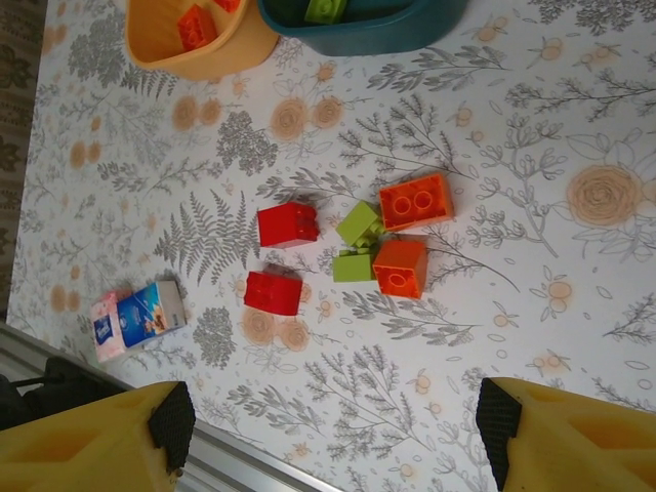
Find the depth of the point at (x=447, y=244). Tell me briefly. 0.297 m or so.
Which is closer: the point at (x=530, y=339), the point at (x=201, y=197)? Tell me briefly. The point at (x=530, y=339), I think.
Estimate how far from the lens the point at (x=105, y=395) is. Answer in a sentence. It's roughly 0.475 m from the lens.
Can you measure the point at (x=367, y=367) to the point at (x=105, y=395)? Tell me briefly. About 0.347 m apart.
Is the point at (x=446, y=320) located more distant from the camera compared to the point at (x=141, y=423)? Yes
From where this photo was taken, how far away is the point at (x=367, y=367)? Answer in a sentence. It's roughly 0.323 m from the lens.
